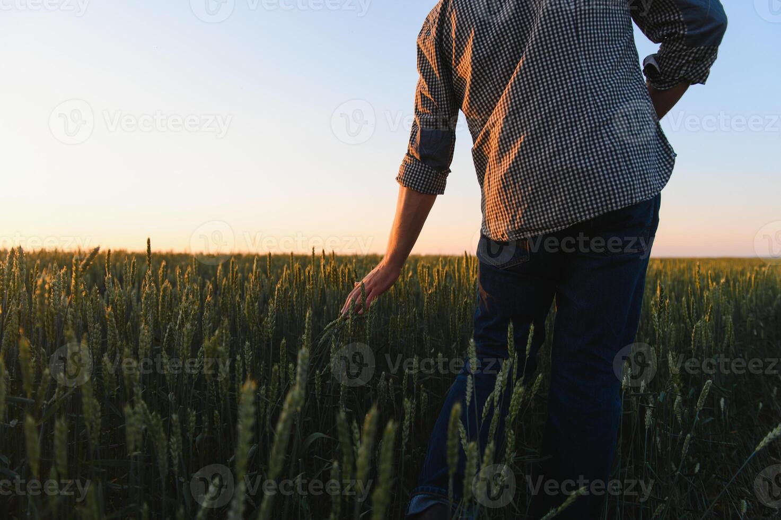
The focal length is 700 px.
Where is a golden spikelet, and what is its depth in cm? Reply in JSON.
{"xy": [32, 445], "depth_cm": 92.8}
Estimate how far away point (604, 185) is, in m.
1.39
